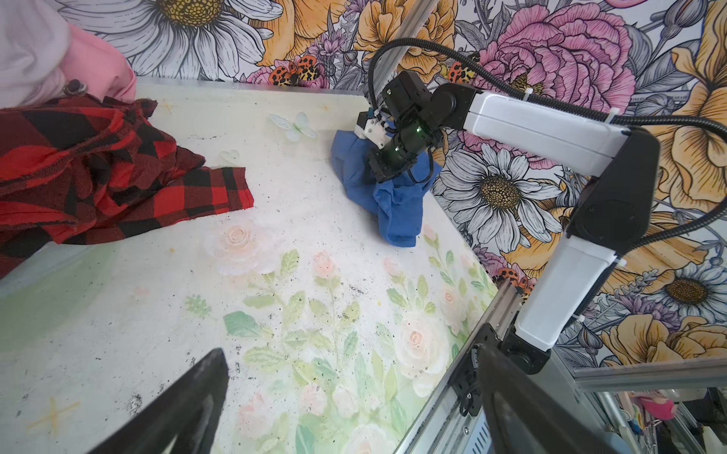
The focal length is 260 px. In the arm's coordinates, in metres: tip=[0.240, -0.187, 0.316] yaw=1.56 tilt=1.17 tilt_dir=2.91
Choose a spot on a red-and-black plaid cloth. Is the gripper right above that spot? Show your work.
Red-and-black plaid cloth: pixel (99, 178)
Spot straight below the gripper: (231, 408)
Gap right in the image ≈ -0.190 m
Gap up in the image ≈ 0.174 m
Image right, in the arm's axes = (cos(yaw), sin(yaw)) = (cos(1.56), sin(1.56)) = (0.011, 1.000)
Image up, in the arm's axes = (-sin(yaw), cos(yaw)) = (-1.000, 0.011)
Move = gap right × image right + gap up × image up = -0.190 × (0.011, 1.000) + 0.174 × (-1.000, 0.011) = (-0.176, -0.188) m
Goal = tip + move = (0.240, -0.187) + (-0.176, -0.188) = (0.064, -0.375) m
Length of the move = √((-0.176)² + (-0.188)²) = 0.258 m
Lined up (within 0.02 m)? 0.258 ≥ 0.02, so no
